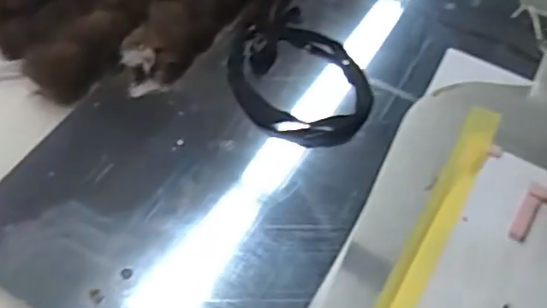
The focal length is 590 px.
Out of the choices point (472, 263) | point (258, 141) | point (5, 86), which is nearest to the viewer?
point (472, 263)

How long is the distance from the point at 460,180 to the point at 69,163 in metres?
0.288

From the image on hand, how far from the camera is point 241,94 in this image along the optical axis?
0.481m

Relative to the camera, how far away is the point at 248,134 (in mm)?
458

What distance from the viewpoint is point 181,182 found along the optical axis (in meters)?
0.434

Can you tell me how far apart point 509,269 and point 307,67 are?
22.8 cm

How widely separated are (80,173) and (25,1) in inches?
6.74

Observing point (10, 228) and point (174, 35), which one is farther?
point (174, 35)

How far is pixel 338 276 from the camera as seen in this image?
39.9cm

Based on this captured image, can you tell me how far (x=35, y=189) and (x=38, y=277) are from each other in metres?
0.065

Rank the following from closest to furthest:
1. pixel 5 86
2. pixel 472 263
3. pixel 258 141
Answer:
pixel 472 263 < pixel 258 141 < pixel 5 86

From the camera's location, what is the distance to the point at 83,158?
1.450 ft

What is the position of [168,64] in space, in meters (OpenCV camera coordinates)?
(-0.087, -0.074, 0.486)

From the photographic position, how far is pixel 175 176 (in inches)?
17.22

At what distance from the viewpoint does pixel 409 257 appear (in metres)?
0.407

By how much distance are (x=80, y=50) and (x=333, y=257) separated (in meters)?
0.260

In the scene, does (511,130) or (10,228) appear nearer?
(10,228)

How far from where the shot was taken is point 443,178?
43.7 cm

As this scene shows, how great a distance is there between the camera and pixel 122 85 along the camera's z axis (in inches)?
19.92

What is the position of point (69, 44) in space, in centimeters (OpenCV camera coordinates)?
(-16.5, -8.8, 47.3)

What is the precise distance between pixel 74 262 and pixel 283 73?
232mm

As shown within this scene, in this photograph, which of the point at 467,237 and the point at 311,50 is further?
the point at 311,50

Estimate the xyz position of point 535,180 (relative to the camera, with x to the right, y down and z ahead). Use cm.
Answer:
(19.2, 1.9, 44.0)
